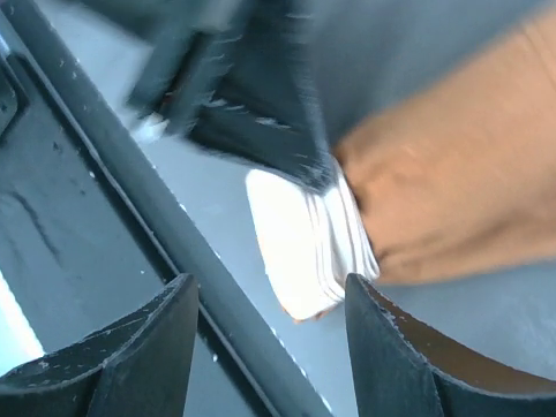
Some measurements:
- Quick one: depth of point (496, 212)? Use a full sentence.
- Looking through the camera, point (496, 212) is about 19.7 centimetres away.
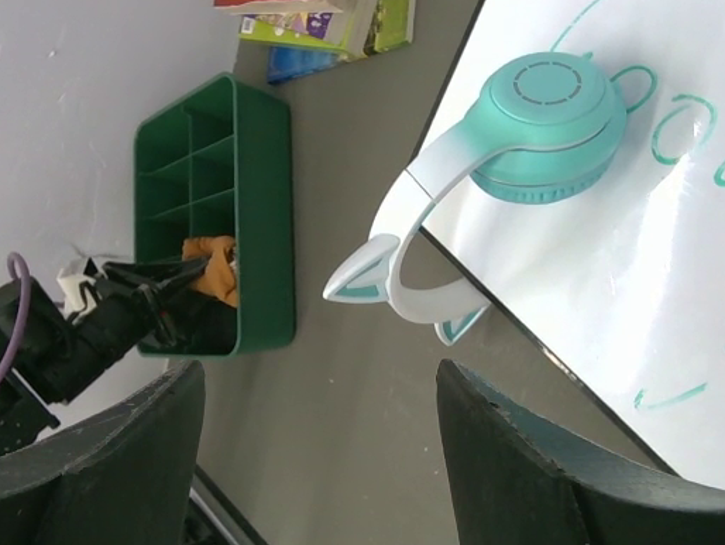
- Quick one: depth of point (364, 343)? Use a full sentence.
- Looking through the camera, point (364, 343) is about 54.6 centimetres away.
